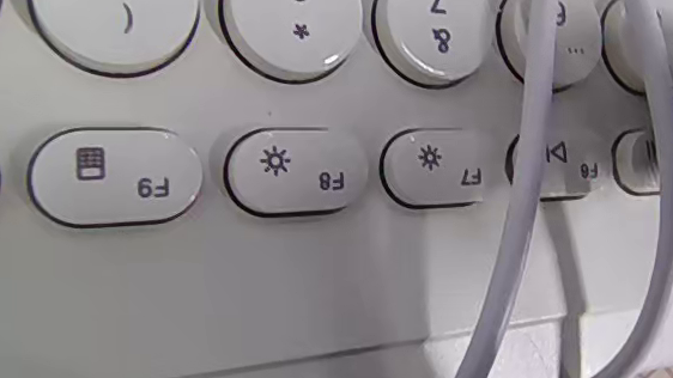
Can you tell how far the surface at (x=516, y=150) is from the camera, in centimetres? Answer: 9.1 cm.
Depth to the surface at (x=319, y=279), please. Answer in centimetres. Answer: 8.2 cm.
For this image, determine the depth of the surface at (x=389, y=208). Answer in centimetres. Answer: 8.5 cm.
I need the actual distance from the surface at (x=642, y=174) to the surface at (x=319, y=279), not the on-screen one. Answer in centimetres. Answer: 5.3 cm.
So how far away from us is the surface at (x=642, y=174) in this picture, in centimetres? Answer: 9.6 cm.
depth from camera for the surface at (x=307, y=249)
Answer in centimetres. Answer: 8.1 cm.
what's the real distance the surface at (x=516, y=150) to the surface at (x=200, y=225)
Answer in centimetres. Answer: 4.3 cm.
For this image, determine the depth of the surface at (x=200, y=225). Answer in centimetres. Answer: 7.8 cm.
